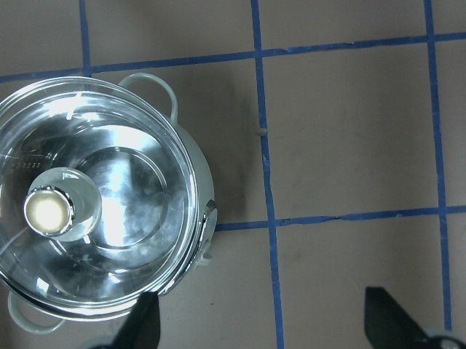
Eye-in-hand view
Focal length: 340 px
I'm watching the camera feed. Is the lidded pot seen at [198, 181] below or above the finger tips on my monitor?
above
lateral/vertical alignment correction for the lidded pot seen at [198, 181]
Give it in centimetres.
left 5.0 centimetres; up 2.9 centimetres
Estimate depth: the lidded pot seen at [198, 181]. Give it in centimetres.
35.1 centimetres
